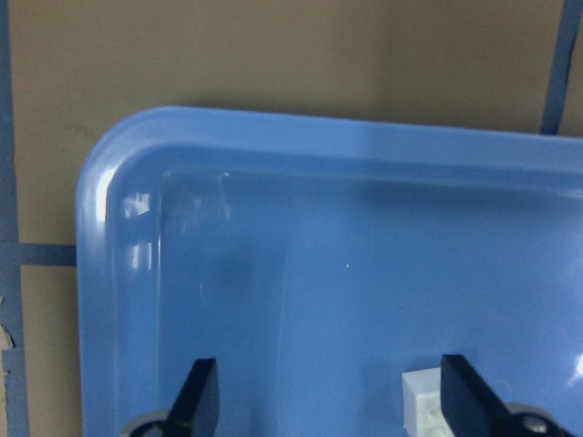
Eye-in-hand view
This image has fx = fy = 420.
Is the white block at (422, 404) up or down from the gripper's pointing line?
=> down
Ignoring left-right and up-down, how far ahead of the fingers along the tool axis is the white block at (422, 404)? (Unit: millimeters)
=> 32 mm
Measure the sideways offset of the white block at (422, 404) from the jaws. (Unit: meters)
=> 0.047 m right
